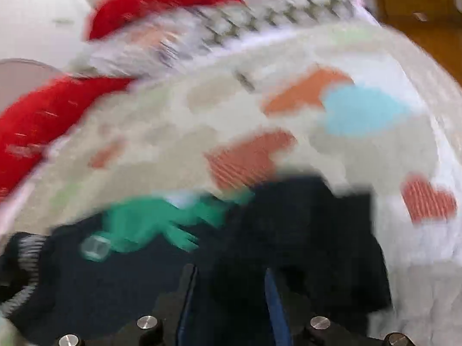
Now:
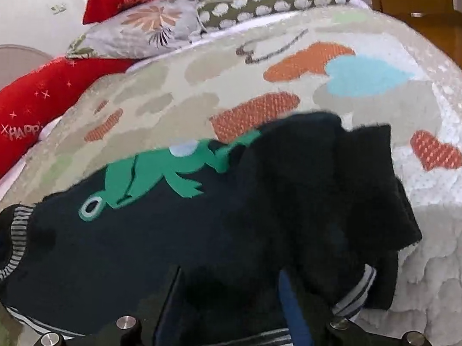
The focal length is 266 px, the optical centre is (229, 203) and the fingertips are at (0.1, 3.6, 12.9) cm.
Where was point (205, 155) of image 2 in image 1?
[201, 209]
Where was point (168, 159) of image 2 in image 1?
[167, 209]
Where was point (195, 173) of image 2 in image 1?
[193, 227]
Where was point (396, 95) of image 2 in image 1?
[393, 133]
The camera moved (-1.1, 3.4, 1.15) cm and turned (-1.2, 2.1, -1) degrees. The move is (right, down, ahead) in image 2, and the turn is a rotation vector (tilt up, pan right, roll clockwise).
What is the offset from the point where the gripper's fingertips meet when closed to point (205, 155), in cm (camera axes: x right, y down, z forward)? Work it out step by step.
In image 1: (201, 209)
Lens distortion: small
Corrected for the turn = (201, 209) rotated by (1.2, -2.1, 1) degrees = (191, 203)
Disparity in y = 203 − 155 = 48 px
Pixels from centre = 203 − 203 = 0 px
Depth = (focal length × move down − pixels from centre × move ahead) / disparity = (266 × 3.4 − 0 × 1.15) / 48 = (904.4 − 0) / 48 = 904.4 / 48 = 18.8 cm
Right of the camera = (x − centre x) × depth / focal length = (205 − 229) × 18.8 / 266 = -1.7 cm
Down from the camera = (y − centre y) × depth / focal length = (155 − 203) × 18.8 / 266 = -3.4 cm
Offset = (right, down, depth) − fingertips = (-1.7, -3.4, 18.8) − (0.1, 3.6, 12.9) = (-1.8, -7.0, 5.9) cm
Between the fingers? no
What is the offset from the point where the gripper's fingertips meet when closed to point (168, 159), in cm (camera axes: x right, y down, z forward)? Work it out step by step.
In image 1: (167, 209)
Lens distortion: small
Corrected for the turn = (167, 209) rotated by (1.2, -2.1, 1) degrees = (157, 202)
Disparity in y = 202 − 159 = 43 px
Pixels from centre = 202 − 203 = -1 px
Depth = (focal length × move down − pixels from centre × move ahead) / disparity = (266 × 3.4 − (-1) × 1.15) / 43 = (904.4 − (-1.15)) / 43 = 905.55 / 43 = 21.1 cm
Right of the camera ≈ -5.0 cm
Down from the camera ≈ -3.6 cm
Offset = (right, down, depth) − fingertips = (-5.0, -3.6, 21.1) − (0.1, 3.6, 12.9) = (-5.1, -7.2, 8.2) cm
Between the fingers? no
